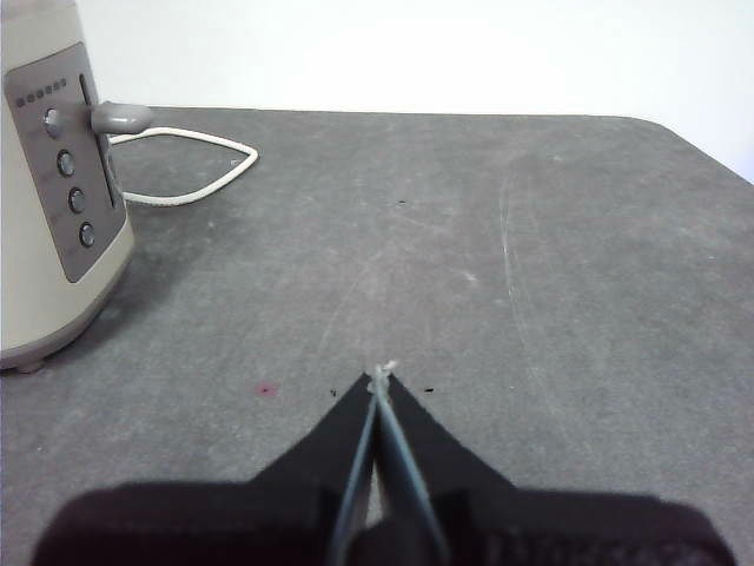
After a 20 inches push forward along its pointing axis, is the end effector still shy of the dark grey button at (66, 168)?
No.
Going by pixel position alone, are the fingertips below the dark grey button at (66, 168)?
Yes.
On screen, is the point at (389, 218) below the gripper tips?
No.
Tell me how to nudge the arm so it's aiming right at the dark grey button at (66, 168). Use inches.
6.5 inches left / 1.1 inches up.
